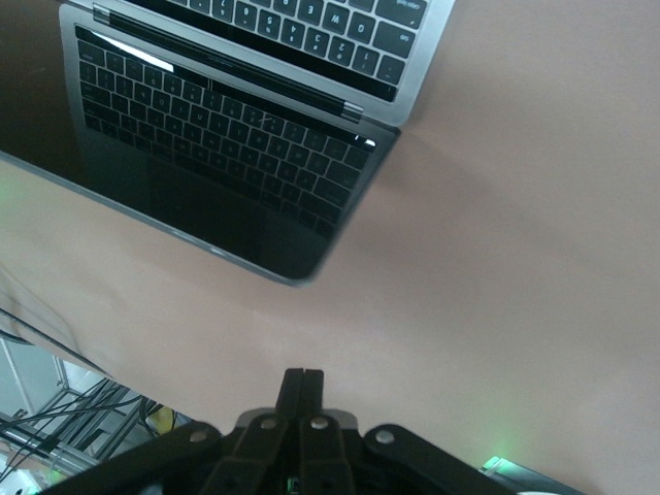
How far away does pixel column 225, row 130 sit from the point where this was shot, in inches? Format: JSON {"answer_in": 13.3}
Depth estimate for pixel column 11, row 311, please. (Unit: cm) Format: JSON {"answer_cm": 64.7}
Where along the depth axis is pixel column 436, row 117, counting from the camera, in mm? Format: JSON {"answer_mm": 291}
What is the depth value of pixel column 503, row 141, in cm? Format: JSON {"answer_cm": 28.6}
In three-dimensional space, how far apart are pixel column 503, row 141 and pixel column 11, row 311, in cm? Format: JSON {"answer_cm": 76.4}
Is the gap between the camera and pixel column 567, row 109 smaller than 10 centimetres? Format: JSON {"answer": false}
